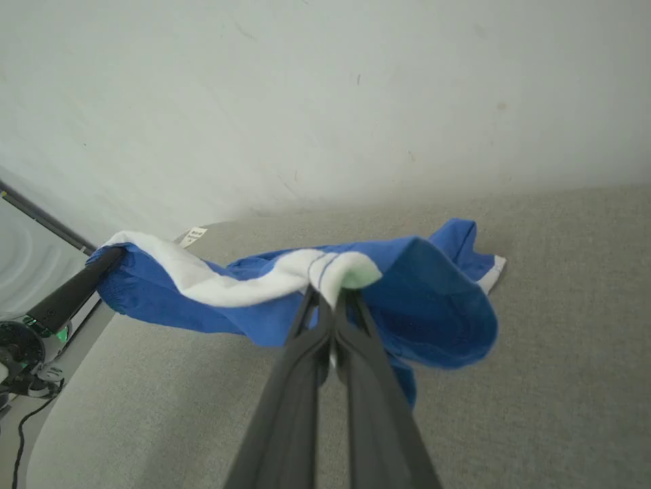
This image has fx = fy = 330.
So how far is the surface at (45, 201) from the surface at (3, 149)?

The distance is about 29.7 cm.

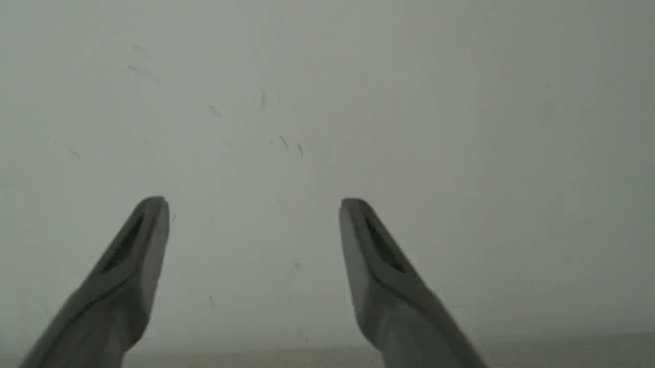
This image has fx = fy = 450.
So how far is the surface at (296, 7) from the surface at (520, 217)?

The distance is about 34.4 cm.

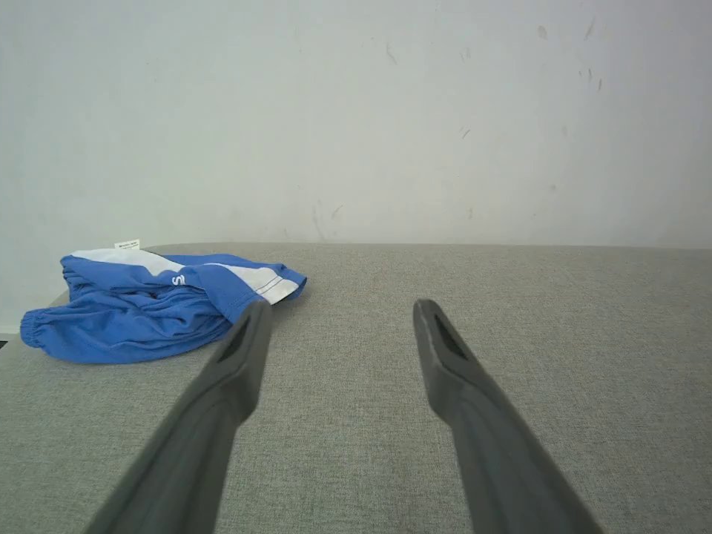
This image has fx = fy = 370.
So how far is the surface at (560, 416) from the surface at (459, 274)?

The distance is about 18.7 cm.

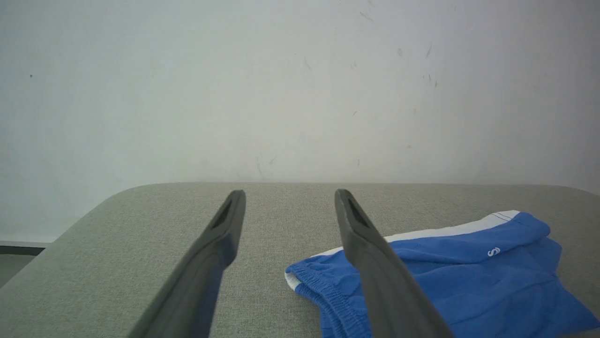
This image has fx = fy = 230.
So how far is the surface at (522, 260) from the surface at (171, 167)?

The distance is about 70.0 cm.

